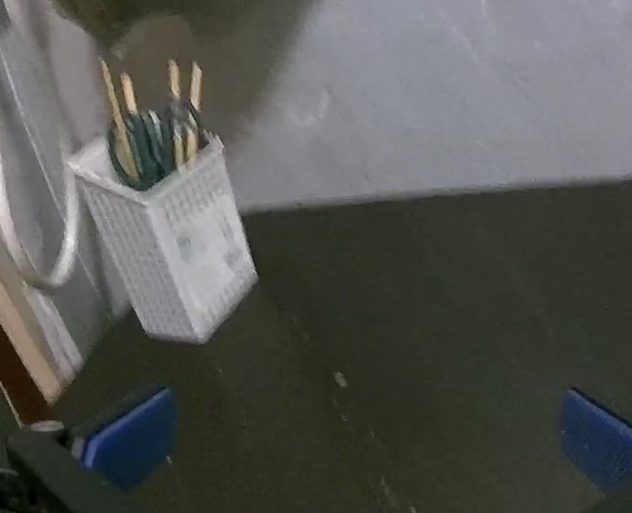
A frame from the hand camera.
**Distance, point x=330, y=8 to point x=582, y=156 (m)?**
0.314 m

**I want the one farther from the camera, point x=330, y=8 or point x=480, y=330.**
Point x=330, y=8

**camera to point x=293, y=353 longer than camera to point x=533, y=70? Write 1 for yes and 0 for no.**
0

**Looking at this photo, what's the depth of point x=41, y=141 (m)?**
0.785 m

